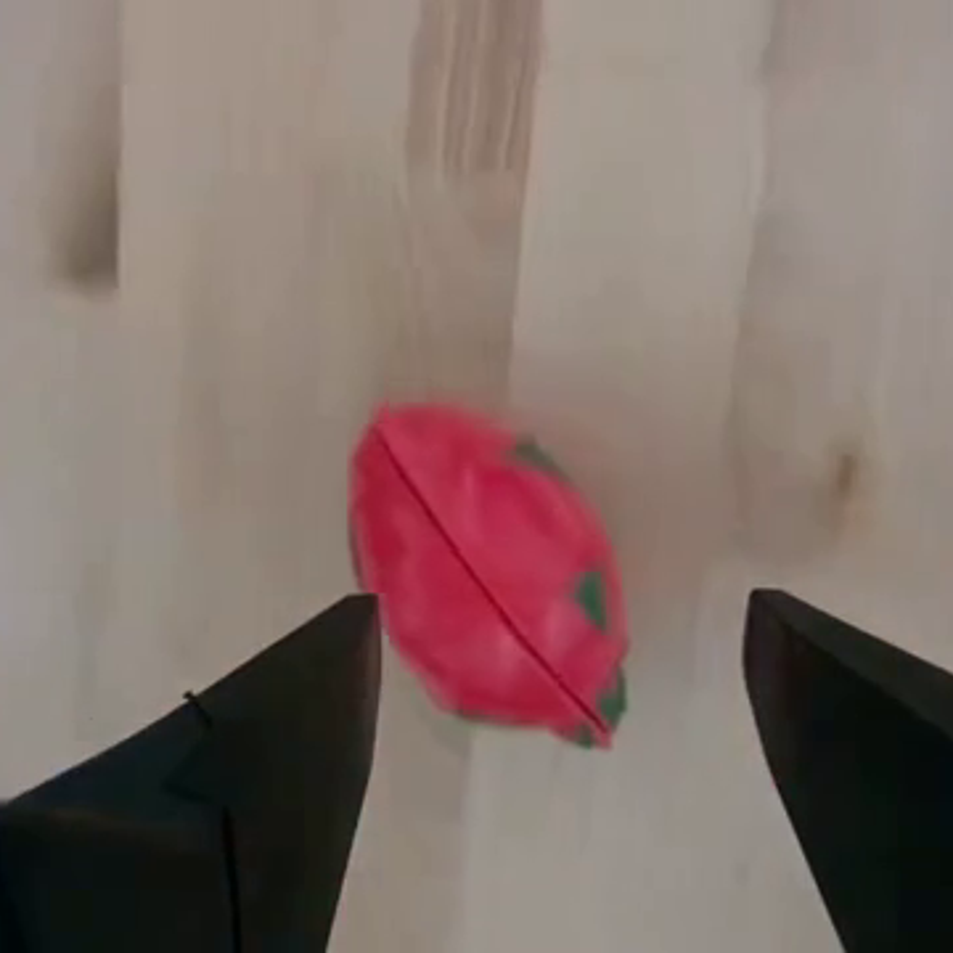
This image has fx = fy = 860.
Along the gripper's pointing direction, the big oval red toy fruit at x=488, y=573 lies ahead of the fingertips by 39 mm.
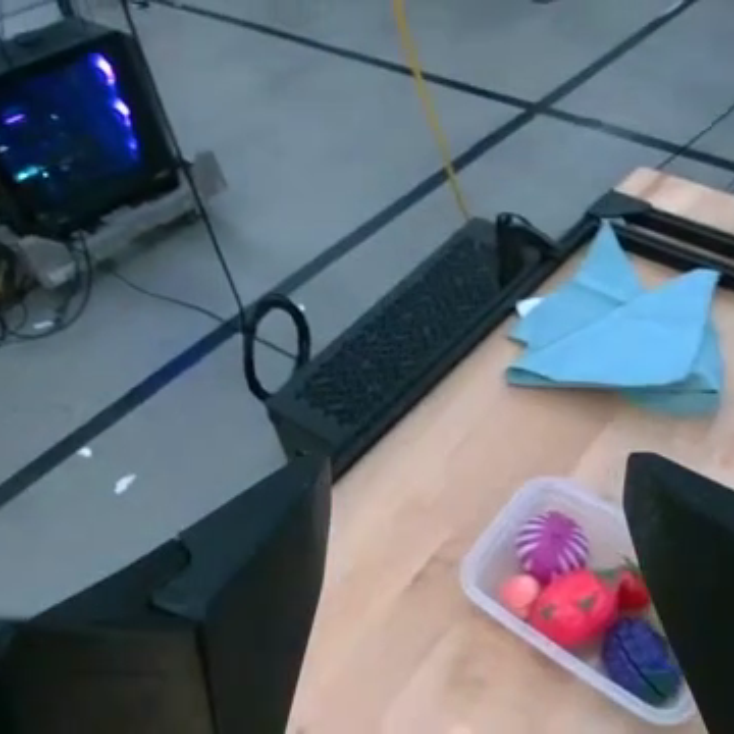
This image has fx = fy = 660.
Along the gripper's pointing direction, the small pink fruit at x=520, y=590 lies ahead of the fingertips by 306 mm.
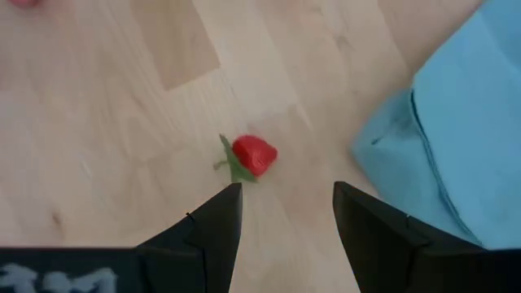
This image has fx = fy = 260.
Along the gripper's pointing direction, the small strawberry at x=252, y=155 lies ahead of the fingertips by 74 mm.
